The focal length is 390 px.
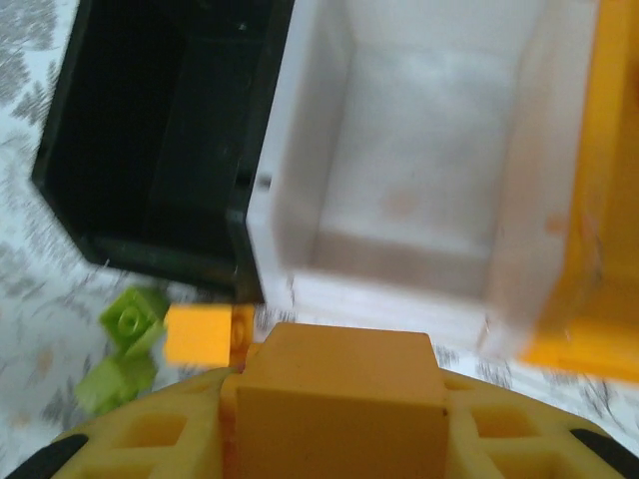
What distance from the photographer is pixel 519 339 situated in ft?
0.534

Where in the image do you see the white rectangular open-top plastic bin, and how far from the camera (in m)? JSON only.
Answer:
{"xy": [419, 150], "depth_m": 0.228}

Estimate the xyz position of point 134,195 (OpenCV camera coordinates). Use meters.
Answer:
(-0.120, -0.028, 0.247)

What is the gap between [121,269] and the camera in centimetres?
22.5

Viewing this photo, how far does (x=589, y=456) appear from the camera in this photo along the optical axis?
0.056m

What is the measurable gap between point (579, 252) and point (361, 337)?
0.097 meters

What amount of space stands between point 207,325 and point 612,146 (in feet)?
0.648

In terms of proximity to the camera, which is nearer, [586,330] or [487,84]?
[586,330]

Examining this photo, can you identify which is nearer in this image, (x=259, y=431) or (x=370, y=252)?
(x=259, y=431)

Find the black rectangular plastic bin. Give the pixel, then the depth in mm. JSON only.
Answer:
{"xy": [150, 130], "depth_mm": 251}

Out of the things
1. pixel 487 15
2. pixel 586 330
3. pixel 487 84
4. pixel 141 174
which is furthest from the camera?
pixel 141 174

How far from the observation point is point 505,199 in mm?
203

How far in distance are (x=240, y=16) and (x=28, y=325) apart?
0.849 ft

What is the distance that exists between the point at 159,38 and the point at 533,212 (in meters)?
0.237

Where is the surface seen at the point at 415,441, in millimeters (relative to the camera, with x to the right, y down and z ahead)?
(15, 33, 62)

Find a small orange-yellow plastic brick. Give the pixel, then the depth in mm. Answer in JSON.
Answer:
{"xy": [339, 399], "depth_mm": 61}

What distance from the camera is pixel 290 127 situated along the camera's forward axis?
164 millimetres

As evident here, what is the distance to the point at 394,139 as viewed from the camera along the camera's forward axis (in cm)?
23.1

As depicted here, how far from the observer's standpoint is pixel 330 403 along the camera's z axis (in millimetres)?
61

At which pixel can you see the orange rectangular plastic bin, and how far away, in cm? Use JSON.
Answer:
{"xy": [599, 200], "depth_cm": 13.3}

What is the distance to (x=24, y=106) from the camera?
30.7 cm
